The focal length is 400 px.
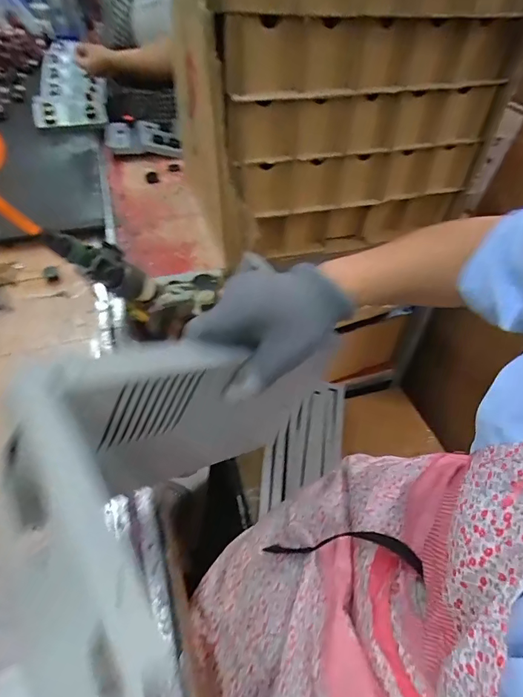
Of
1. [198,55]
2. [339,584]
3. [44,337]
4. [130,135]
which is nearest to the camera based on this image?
[339,584]

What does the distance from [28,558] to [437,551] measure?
339 mm

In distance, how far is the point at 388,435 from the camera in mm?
997

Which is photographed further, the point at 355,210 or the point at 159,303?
the point at 355,210

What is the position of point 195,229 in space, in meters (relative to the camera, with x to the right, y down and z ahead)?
(-0.110, -0.200, 0.677)

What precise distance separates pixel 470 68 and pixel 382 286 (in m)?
0.456

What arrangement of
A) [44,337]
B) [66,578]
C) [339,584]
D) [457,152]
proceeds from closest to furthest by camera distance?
[66,578] → [339,584] → [44,337] → [457,152]

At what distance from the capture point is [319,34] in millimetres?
404

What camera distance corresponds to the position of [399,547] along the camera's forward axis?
1.155ft

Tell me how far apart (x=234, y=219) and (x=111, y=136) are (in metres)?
0.515

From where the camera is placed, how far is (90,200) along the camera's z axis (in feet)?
2.421

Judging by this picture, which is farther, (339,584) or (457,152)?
(457,152)

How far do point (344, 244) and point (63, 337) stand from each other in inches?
18.01

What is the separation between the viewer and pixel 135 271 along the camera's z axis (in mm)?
540

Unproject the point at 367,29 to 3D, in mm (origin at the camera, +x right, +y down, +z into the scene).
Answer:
(94, -283, 358)

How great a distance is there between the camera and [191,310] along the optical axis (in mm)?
589

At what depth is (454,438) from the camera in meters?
1.106

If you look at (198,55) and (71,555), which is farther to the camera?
(198,55)

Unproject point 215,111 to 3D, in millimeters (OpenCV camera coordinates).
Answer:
(-52, -268, 456)

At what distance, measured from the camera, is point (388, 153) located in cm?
58.2

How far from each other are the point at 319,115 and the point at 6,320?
1.583ft

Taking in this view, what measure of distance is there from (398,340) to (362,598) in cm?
76.5

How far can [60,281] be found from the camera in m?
0.592
